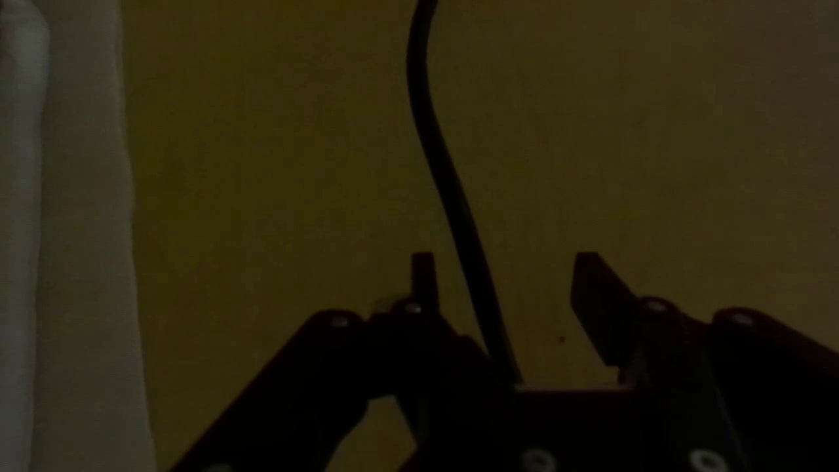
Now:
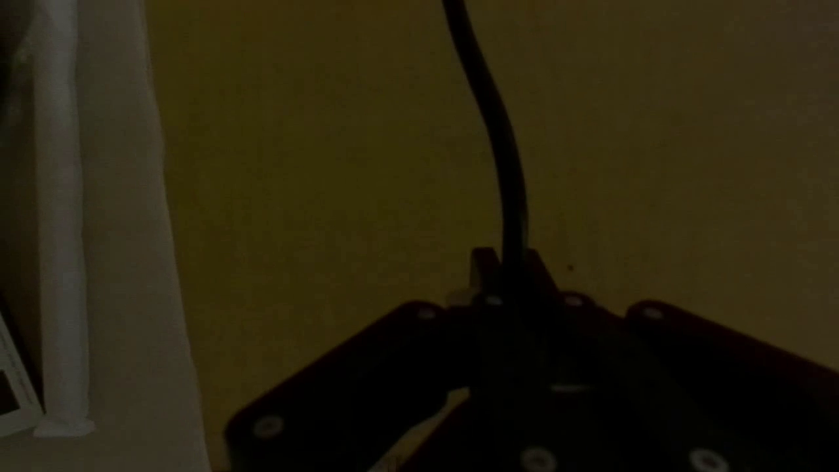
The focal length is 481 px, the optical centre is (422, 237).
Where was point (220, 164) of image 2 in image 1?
[193, 218]
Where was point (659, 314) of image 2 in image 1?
on the gripper
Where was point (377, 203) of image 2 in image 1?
[360, 265]
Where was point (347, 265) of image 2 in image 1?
hidden
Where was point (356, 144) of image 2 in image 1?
[340, 203]
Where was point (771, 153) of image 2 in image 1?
[762, 226]
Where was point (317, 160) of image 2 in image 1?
[298, 218]
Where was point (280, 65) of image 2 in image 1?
[263, 117]
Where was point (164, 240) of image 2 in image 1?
[126, 299]
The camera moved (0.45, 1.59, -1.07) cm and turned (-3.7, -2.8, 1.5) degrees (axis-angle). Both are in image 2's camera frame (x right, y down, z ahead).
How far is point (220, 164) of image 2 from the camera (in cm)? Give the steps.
Match in image 1: (193, 218)
Lens distortion: small
Corrected for the turn = (193, 218) rotated by (3.7, 2.8, -1.5) degrees = (220, 193)
Shift in y = 193 - 164 = 29 px
Pixels from centre = 193 - 237 = -44 px
Depth = (focal length * move down - pixels from centre * move ahead) / shift = (481 * 1.59 - (-44) * (-1.07)) / 29 = (764.79 - 47.08) / 29 = 717.71 / 29 = 24.7 cm
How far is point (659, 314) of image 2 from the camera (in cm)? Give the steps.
Match in image 1: it moves with the camera, so can't triangulate
Depth by eye ~ 12.0 cm
